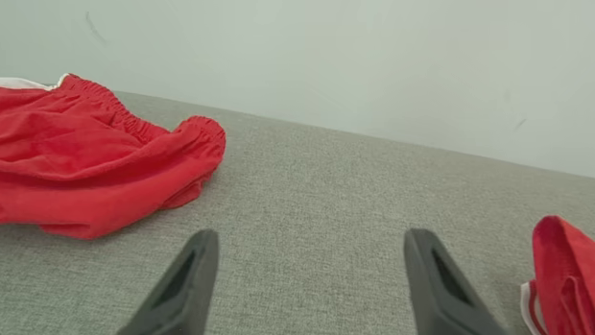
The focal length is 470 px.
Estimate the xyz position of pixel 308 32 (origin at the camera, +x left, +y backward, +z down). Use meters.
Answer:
(-0.012, -0.585, -0.166)

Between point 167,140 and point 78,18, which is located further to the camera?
point 78,18

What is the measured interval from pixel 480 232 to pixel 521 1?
1.244ft

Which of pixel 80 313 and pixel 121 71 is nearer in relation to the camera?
pixel 80 313

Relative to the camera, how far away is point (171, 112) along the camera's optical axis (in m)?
0.433

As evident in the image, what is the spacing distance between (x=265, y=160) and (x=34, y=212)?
168 mm

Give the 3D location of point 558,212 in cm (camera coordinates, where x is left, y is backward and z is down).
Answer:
(-20.3, -36.0, 3.5)

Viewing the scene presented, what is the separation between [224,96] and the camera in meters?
0.620

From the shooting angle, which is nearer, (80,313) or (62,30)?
(80,313)

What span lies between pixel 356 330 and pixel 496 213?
0.571ft

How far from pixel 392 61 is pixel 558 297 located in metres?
0.424

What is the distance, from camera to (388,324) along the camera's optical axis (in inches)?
8.84

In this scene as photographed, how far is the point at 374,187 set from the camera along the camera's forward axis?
34.3 cm

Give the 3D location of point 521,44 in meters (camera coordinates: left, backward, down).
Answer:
(-0.276, -0.583, -0.152)

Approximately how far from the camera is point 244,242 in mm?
260

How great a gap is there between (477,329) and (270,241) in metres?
0.195

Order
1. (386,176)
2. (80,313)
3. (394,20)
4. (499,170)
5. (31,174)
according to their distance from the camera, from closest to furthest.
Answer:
(80,313) < (31,174) < (386,176) < (499,170) < (394,20)

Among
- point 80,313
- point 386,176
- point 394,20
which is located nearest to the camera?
point 80,313

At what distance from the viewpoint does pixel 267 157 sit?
361 millimetres

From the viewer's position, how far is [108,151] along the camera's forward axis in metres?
0.269

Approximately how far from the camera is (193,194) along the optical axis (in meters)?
0.288

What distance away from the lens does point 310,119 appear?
2.066ft

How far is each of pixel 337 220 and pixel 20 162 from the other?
0.177 m
